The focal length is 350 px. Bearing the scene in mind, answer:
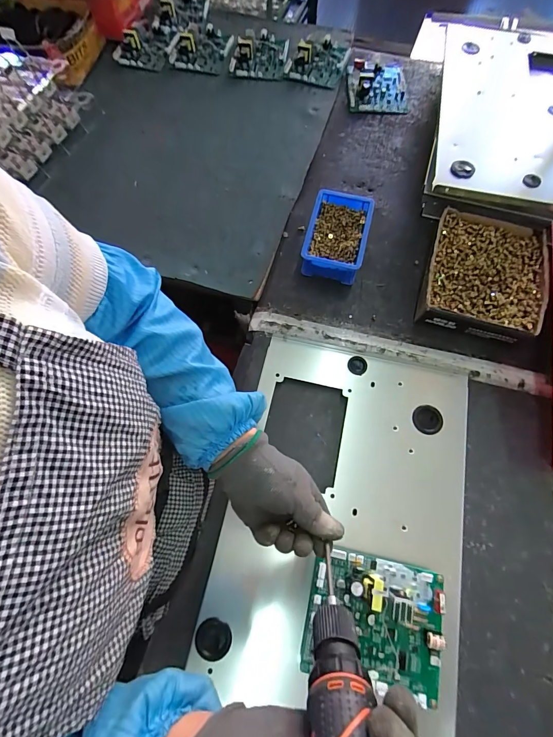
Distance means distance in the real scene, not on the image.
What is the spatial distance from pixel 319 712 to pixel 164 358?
0.281 metres

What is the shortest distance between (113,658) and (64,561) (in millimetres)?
102

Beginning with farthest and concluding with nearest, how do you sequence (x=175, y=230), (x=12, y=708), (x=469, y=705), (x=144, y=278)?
(x=175, y=230) > (x=469, y=705) > (x=144, y=278) > (x=12, y=708)

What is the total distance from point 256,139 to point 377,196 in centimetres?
29.5

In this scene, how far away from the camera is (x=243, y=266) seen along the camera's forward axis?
2.029ft

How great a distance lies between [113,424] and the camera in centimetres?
22.3

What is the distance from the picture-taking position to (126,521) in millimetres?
244

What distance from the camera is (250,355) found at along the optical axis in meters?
0.554

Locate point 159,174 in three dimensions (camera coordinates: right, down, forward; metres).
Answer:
(-0.248, -0.413, 0.730)

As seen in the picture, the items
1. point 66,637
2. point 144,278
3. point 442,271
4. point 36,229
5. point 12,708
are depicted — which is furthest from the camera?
point 442,271

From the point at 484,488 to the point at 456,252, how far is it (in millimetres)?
374

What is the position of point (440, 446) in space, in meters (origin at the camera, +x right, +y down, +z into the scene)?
(0.231, 0.109, 0.488)

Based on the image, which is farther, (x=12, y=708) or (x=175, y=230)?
(x=175, y=230)

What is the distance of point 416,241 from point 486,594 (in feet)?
1.795

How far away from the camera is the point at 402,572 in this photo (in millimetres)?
419

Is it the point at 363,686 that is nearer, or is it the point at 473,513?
the point at 363,686

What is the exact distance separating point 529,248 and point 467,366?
0.769 feet

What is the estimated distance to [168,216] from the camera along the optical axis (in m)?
0.695

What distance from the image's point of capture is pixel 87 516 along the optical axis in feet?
0.657

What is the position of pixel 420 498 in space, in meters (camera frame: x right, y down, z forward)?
(0.196, 0.176, 0.471)

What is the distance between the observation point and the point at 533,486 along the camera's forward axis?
1.589 feet

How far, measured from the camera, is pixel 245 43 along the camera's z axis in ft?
2.665

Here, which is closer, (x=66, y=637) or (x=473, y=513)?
(x=66, y=637)
